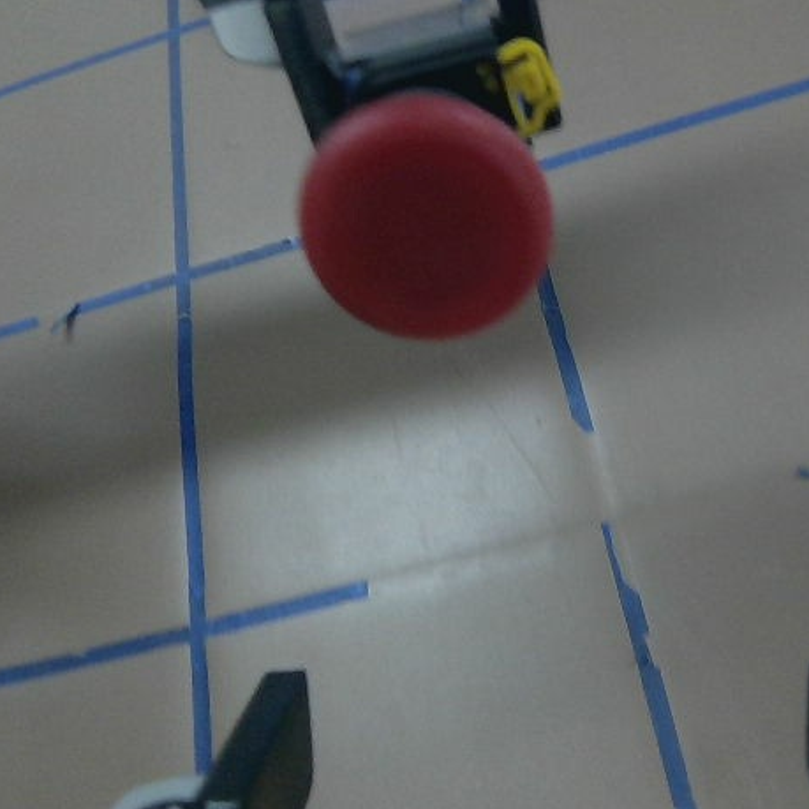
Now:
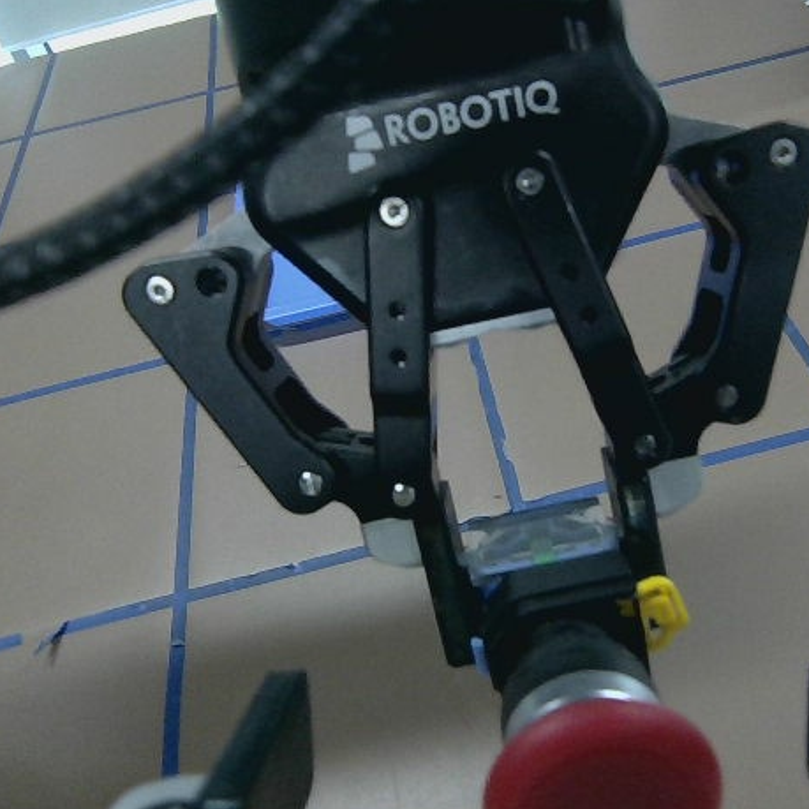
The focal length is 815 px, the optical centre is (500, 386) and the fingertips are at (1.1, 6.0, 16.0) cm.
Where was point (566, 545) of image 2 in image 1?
[437, 30]
